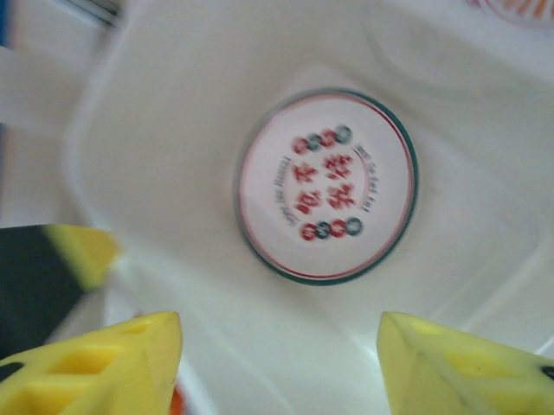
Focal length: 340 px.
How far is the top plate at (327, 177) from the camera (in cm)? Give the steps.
True size: about 17.7 cm
Edges: (290, 278), (363, 95)
Size in the image = sqrt((363 - 290)^2 + (278 - 95)^2) = 197 px
Distance from the camera = focal length * true size / size in the image = 340 * 17.7 / 197 = 30.5 cm
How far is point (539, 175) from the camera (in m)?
0.255
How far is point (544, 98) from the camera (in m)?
0.257
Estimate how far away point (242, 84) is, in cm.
35.9
